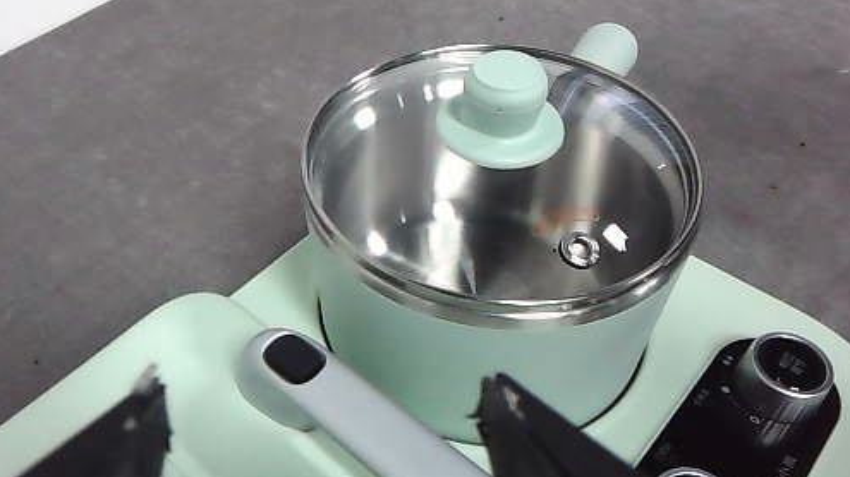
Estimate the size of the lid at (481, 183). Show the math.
Physical size ≈ 15.3 cm
Opposite edges: (304, 183), (699, 183)
Apparent size = 699 − 304 = 395 px
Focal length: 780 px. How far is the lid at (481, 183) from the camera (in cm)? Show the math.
Depth = focal length × physical size ÷ apparent size = 780 × 15.3 ÷ 395 = 30.2 cm
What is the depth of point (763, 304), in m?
0.370
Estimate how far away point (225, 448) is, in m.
0.298
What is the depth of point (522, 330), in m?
0.268
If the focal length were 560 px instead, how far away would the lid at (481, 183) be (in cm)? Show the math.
Depth = focal length × physical size ÷ apparent size = 560 × 15.3 ÷ 395 = 21.7 cm
